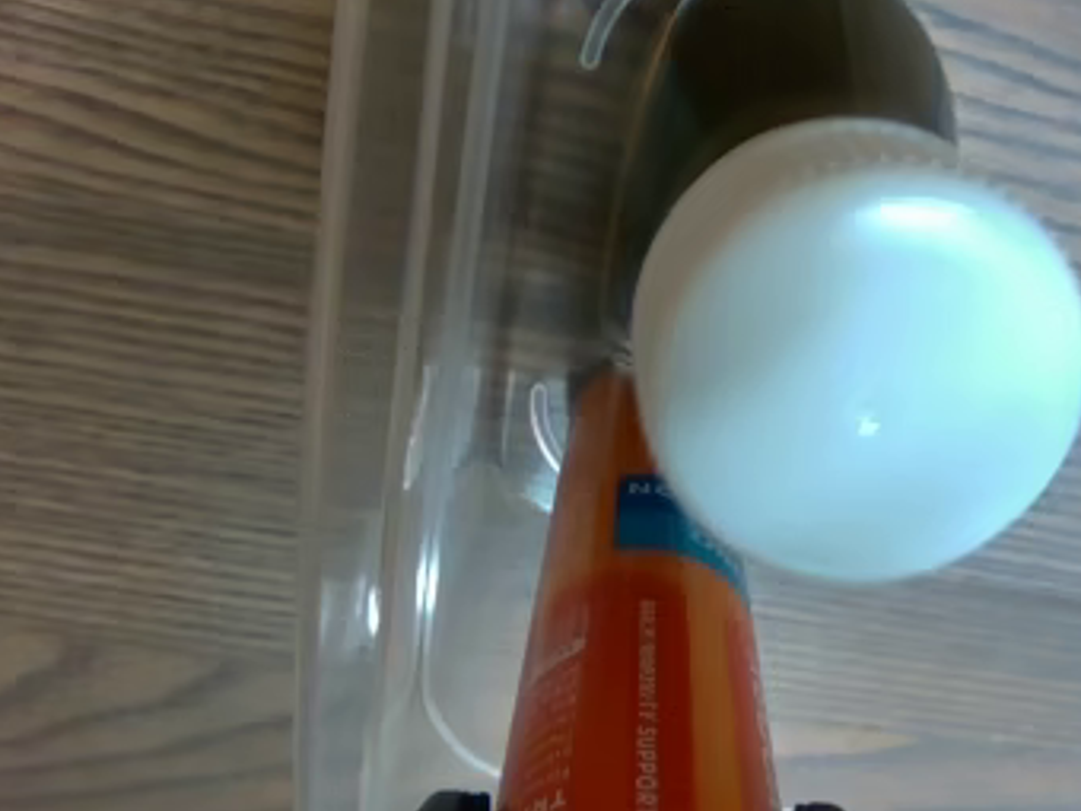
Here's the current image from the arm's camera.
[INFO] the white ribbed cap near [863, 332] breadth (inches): 1.2
